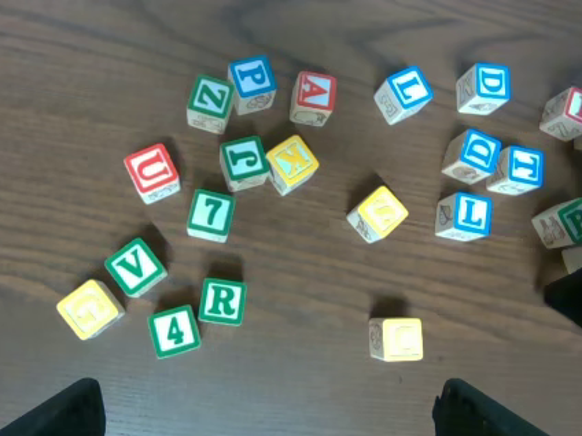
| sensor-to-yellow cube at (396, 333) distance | 0.324 m |
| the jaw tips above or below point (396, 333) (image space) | below |
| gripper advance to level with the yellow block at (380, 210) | 0.243 m |
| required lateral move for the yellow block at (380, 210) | right |
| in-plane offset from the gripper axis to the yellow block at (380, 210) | right: 0.086 m and down: 0.051 m |
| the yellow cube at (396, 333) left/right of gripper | right |
